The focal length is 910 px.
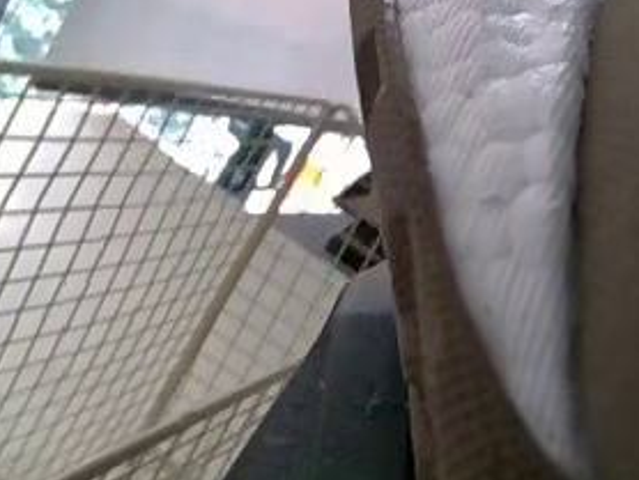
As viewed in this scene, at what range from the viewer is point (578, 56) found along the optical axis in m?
0.065

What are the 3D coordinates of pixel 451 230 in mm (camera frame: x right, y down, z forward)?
(9, -1, 63)

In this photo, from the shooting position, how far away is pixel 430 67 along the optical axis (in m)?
0.067

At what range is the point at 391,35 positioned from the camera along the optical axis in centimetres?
7.0

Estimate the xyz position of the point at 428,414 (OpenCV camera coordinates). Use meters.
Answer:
(0.008, 0.012, 0.064)

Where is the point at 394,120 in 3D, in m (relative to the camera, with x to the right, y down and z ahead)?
(0.006, -0.009, 0.067)

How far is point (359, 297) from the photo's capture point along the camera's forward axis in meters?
0.081

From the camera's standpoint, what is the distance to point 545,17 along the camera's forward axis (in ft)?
0.221

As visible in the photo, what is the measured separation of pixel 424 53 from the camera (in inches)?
2.67

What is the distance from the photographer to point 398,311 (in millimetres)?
67

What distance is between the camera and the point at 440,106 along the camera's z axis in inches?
2.58

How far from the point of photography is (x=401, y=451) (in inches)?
2.65
